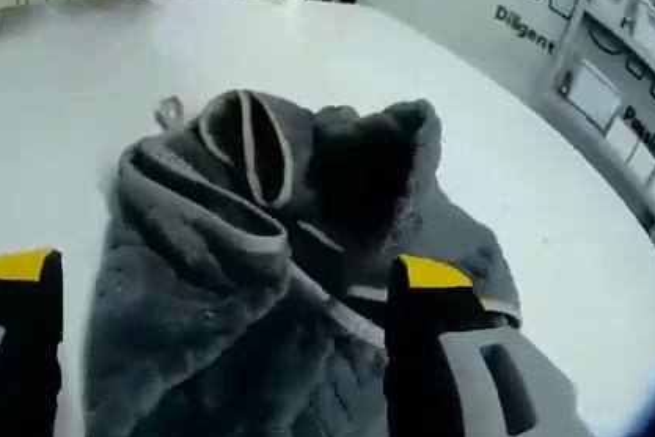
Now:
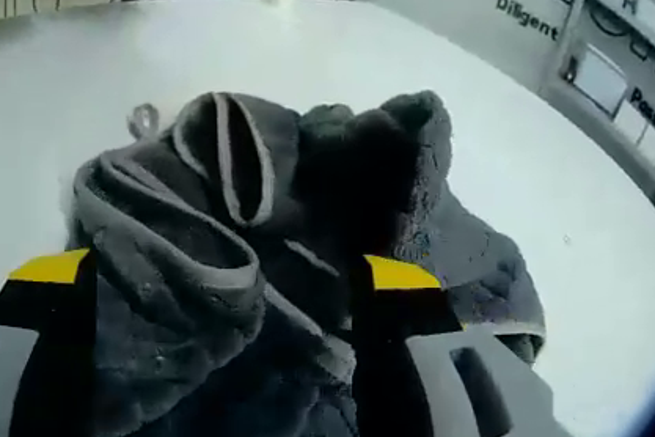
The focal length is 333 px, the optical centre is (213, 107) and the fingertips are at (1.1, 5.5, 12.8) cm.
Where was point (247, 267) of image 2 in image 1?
[279, 236]
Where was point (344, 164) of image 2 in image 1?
[351, 159]
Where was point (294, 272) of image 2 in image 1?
[306, 249]
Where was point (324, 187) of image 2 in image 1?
[334, 178]
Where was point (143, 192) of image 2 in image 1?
[183, 175]
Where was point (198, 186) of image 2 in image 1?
[224, 172]
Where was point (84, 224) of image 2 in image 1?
[134, 202]
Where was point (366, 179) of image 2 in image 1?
[370, 171]
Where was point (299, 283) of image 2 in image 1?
[309, 258]
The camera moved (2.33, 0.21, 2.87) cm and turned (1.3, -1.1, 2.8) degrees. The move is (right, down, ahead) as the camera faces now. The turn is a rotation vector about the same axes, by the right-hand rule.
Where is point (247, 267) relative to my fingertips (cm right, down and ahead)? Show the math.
Same point in image 1: (279, 236)
Lens distortion: too large to triangulate
Depth: about 11.0 cm
Right of the camera: about 1.2 cm
Down from the camera: about 5.8 cm
From the fingertips = (right, down, depth) - fingertips = (1.2, 5.8, 11.0) - (1.1, 5.5, 12.8) = (0.1, 0.3, -1.8) cm
If I closed now, would that point be between the fingertips? yes
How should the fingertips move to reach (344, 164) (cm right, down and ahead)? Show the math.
Same point in image 1: (351, 159)
Lens distortion: too large to triangulate
Depth: about 15.7 cm
Right of the camera: about 6.6 cm
Down from the camera: about 2.9 cm
From the fingertips = (right, down, depth) - fingertips = (6.6, 2.9, 15.7) - (1.1, 5.5, 12.8) = (5.5, -2.6, 2.9) cm
If I closed now, would that point be between the fingertips? no
